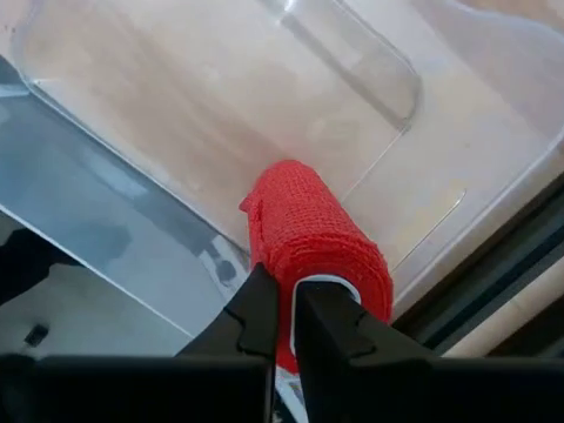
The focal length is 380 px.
- farther from viewpoint the surface at (58, 338) vs the surface at (387, 277): The surface at (58, 338)
- depth offset the surface at (462, 237) relative to the red cylinder seen at (315, 235): 11.2 cm
- camera distance difference the surface at (40, 328) vs the surface at (561, 35): 91.3 cm
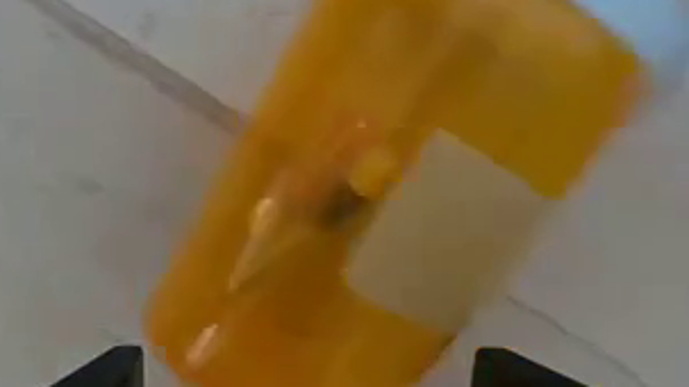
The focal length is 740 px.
- farther from viewpoint the surface at (662, 101) vs the orange pill bottle seen at (408, 155): The surface at (662, 101)
- depth offset the surface at (440, 385) relative to the surface at (319, 303): 3.1 cm
- camera distance difference the surface at (78, 324) vs the surface at (342, 153): 2.3 cm
